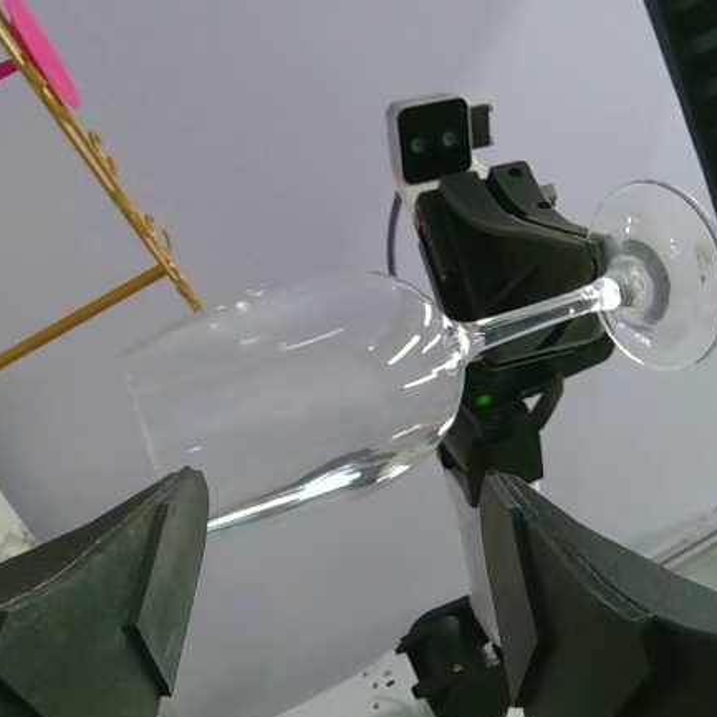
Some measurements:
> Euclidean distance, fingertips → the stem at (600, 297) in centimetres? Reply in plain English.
It measures 13.6 cm.
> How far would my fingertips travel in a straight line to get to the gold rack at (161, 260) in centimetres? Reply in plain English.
35.2 cm from the fingertips.
